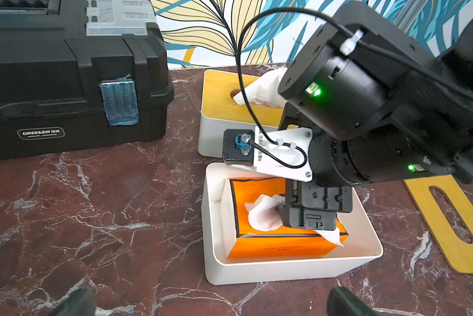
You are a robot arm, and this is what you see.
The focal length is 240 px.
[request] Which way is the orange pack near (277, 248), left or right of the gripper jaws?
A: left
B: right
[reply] B
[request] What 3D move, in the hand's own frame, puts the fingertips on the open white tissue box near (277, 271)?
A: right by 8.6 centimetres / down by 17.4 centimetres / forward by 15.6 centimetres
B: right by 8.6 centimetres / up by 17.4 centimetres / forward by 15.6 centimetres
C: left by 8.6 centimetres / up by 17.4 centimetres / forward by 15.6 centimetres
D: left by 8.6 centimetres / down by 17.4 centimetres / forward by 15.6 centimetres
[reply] A
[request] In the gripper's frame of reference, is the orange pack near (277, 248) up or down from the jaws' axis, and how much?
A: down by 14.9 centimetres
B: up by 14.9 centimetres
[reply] A
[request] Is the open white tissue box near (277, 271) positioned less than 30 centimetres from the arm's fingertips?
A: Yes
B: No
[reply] A
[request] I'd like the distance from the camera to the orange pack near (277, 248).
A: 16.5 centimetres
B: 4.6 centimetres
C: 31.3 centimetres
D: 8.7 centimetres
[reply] C
